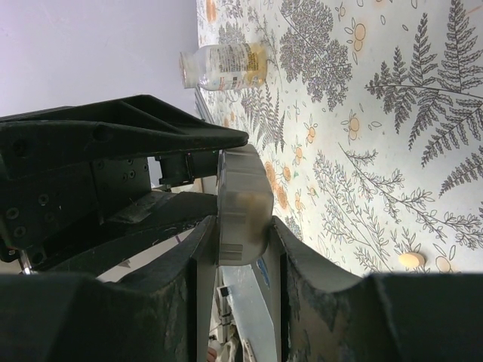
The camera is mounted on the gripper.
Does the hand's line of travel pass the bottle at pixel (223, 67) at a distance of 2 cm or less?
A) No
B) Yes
A)
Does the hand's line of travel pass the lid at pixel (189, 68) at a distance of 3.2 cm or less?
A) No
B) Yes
A)
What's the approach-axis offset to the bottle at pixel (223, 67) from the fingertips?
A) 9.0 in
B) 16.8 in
A)
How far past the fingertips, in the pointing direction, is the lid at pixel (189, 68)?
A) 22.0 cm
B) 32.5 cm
A)
